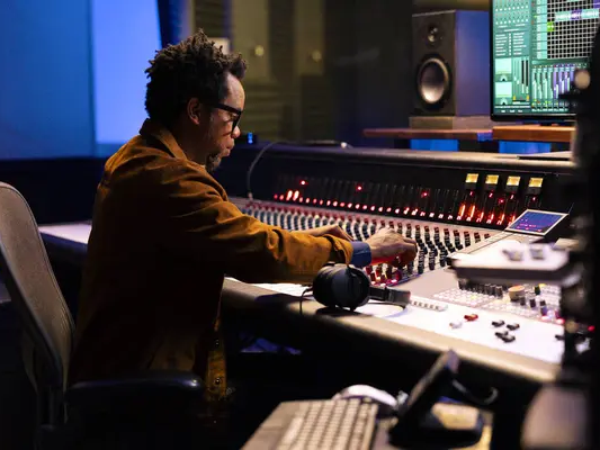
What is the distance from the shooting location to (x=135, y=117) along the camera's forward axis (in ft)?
13.0

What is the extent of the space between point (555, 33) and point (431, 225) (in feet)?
1.97

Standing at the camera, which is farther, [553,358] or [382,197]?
[382,197]

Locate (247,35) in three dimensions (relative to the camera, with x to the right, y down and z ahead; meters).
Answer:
(-0.23, -0.82, 3.71)

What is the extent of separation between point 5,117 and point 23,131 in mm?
98

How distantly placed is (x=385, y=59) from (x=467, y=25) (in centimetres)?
80

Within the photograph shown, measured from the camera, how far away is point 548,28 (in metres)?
2.29

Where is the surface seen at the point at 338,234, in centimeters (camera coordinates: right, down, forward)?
(9, 2, 212)

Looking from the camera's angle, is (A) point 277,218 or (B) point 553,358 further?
(A) point 277,218

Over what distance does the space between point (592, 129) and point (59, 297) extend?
1471mm

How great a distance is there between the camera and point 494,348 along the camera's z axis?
56.6 inches

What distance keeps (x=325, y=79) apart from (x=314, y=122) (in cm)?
20

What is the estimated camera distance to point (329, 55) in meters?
3.92

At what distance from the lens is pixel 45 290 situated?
1.92m

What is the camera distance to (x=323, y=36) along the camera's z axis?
3.90m

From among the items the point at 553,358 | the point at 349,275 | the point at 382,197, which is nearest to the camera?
the point at 553,358

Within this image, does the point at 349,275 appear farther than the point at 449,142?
No

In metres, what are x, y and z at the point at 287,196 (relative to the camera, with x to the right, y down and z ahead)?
(-0.04, -0.10, 2.86)

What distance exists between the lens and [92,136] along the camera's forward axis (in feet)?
12.9

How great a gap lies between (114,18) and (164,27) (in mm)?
236

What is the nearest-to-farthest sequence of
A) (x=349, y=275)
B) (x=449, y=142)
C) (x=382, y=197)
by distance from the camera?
(x=349, y=275)
(x=382, y=197)
(x=449, y=142)

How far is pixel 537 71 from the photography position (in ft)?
7.64

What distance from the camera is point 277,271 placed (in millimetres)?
1821
